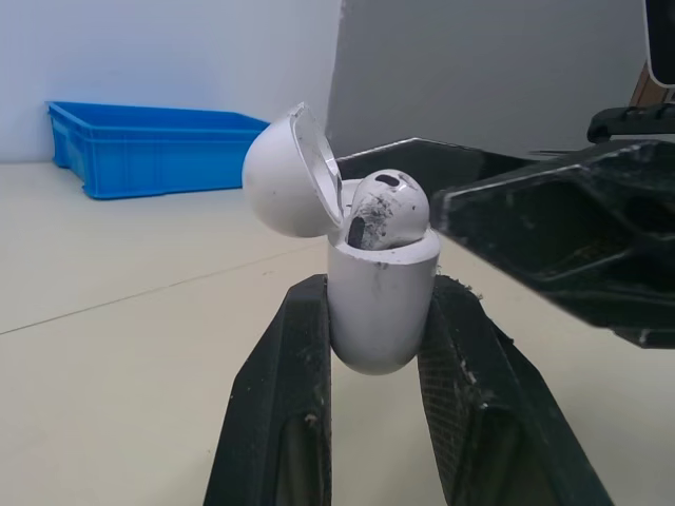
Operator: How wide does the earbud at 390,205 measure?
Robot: about 1.3 cm
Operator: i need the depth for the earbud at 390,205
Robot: about 6.9 cm
